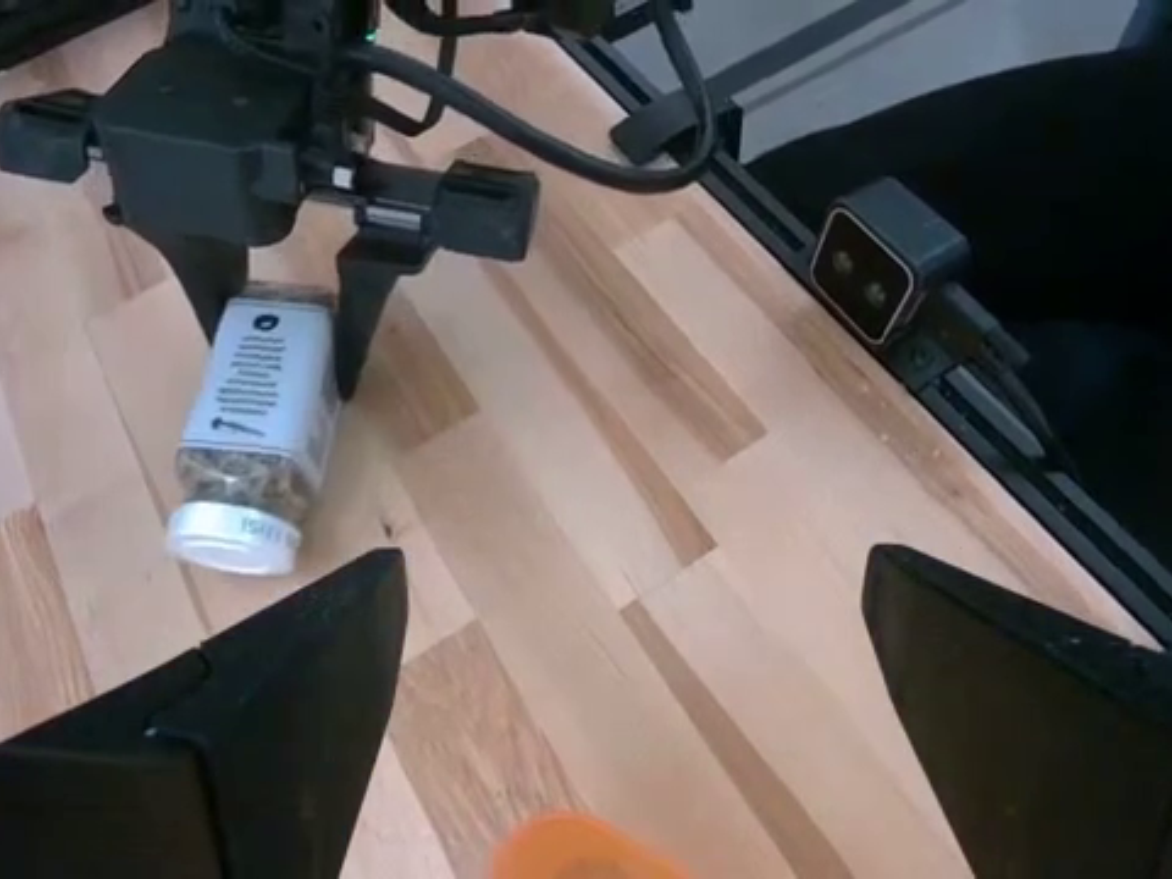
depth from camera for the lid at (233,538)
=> 26.9 cm.
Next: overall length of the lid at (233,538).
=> 4.3 cm.
